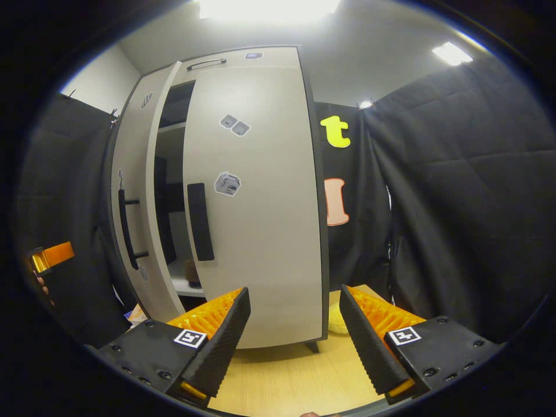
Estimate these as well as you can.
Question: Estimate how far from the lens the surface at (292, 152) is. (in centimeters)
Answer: About 32.4 centimeters.

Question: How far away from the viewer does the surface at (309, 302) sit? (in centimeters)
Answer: About 34.8 centimeters.

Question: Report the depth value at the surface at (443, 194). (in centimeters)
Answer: About 57.1 centimeters.

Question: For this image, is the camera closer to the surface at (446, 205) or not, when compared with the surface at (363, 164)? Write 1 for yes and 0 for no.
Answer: 1

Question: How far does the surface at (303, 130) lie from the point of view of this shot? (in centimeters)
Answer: About 32.4 centimeters.

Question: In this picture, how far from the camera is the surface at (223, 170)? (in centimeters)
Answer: About 31.1 centimeters.

